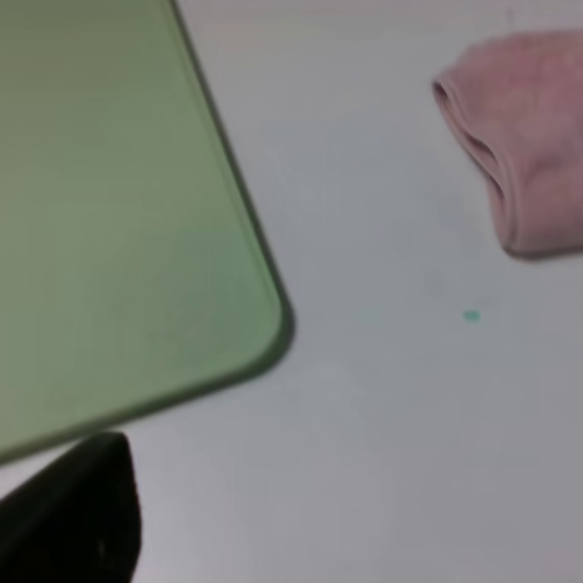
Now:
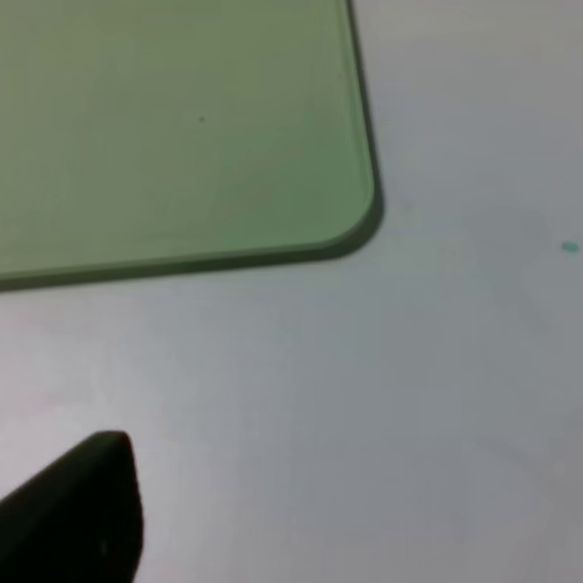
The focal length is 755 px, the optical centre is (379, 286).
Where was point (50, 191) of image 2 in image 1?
out of view
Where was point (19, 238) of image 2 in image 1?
out of view
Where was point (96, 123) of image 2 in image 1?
[13, 332]
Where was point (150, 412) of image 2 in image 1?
out of view
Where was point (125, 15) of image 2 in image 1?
[22, 224]
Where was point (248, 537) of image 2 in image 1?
out of view
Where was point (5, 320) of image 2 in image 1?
out of view
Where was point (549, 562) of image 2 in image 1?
out of view
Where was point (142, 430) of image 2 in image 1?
out of view
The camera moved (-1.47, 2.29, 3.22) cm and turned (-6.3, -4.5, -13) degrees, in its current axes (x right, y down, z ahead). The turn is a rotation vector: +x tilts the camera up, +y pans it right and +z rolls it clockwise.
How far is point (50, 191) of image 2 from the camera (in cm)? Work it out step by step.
Match in image 1: out of view, so can't triangulate
Estimated depth ≈ 39.6 cm
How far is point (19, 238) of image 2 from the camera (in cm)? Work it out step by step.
Match in image 1: out of view, so can't triangulate
Estimated depth ≈ 38.5 cm
